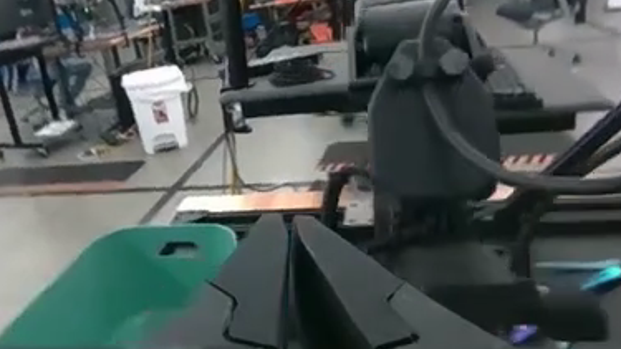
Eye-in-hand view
need distance the spot at (199, 161) to the spot at (48, 119)
Give it in m. Roughly is fine. Return JSON.

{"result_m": 1.99}

Give the 3D distance separating the spot at (381, 28) and the spot at (106, 325). Give it in m. Roughly is fine. Return JSON.

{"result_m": 0.50}

I'd like the distance from the camera to the spot at (381, 28). Give it in m. Roughly is fine. Return JSON.

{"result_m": 0.32}

How far back from the lens is the spot at (48, 119) in m? Roughly is fine. Return JSON.

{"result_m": 4.78}

Is the spot at (550, 118) more remote from the camera than the spot at (403, 76)? Return JSON.

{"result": true}

Please tell me whether the spot at (106, 325) or the spot at (181, 103) is farther from the camera. Return JSON.

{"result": "spot at (181, 103)"}

